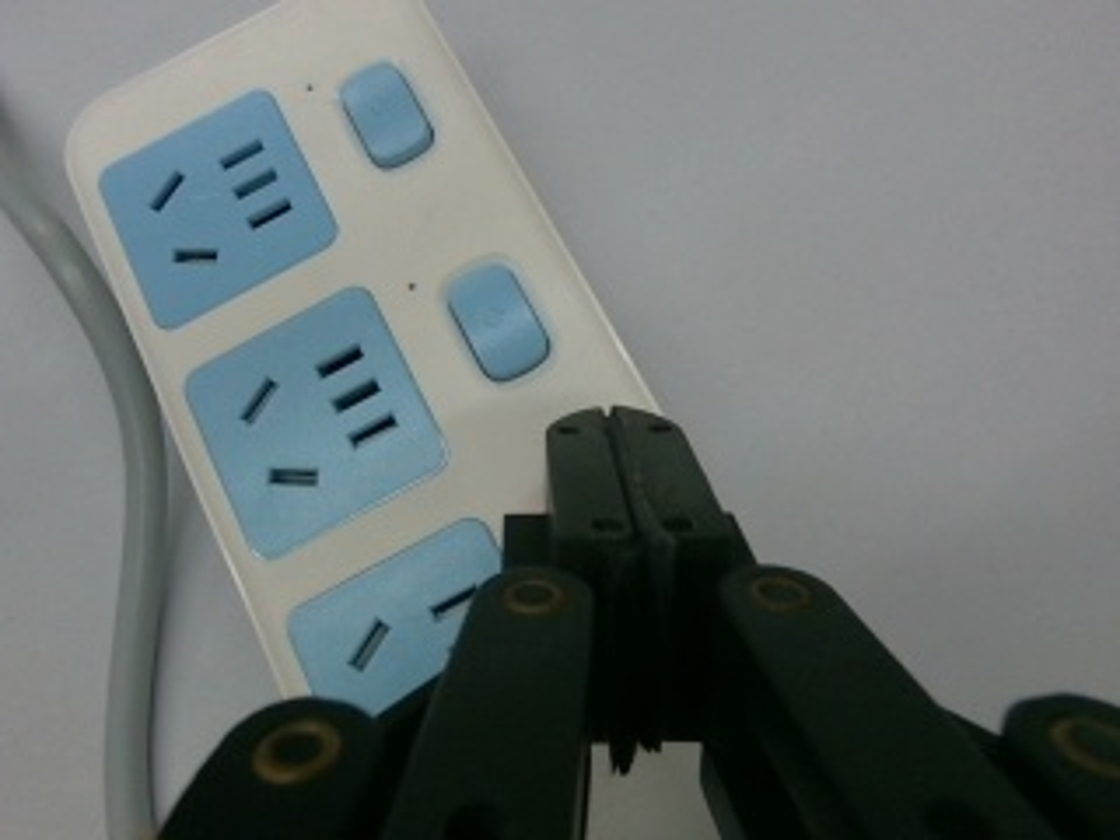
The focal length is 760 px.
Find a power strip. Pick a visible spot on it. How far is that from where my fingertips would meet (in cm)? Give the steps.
Where the fingertips would meet: pixel (614, 463), depth ≈ 11.2 cm
Power strip: pixel (372, 334), depth ≈ 12.1 cm
Ahead = object depth - fingertip depth = 12.1 - 11.2 = 0.9 cm
Right of the fingertips ≈ -3.8 cm
Down from the fingertips ≈ -2.0 cm
Distance = √(ahead² + right² + down²) = √(0.9² + (-3.8)² + (-2.0)²) = 4.4 cm
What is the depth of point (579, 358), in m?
0.118
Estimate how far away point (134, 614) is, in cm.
14.1
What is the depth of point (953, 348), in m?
0.143
